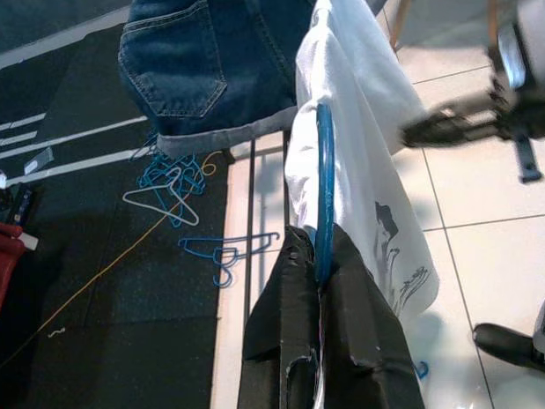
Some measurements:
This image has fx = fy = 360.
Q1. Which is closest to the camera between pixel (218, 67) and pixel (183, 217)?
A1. pixel (218, 67)

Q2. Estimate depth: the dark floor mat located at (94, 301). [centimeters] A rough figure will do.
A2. 114 cm

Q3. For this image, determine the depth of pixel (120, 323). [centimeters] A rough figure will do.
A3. 108 cm

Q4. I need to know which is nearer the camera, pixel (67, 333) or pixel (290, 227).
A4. pixel (290, 227)

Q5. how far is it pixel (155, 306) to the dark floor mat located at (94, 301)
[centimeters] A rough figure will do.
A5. 23 cm

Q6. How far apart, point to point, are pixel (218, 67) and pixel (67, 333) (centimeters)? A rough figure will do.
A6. 105 cm

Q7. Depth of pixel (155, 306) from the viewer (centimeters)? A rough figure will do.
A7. 108 cm

